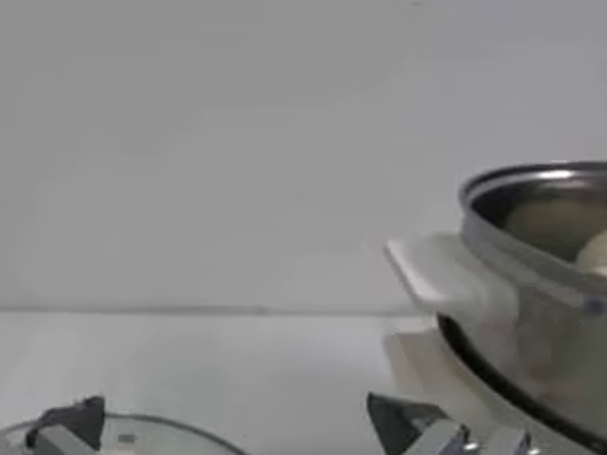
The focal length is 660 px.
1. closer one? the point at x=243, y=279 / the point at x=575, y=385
the point at x=575, y=385
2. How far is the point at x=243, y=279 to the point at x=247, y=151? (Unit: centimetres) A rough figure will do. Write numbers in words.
fourteen centimetres
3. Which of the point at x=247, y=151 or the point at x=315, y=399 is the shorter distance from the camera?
the point at x=315, y=399
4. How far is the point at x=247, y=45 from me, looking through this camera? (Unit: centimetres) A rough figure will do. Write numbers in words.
sixty-four centimetres
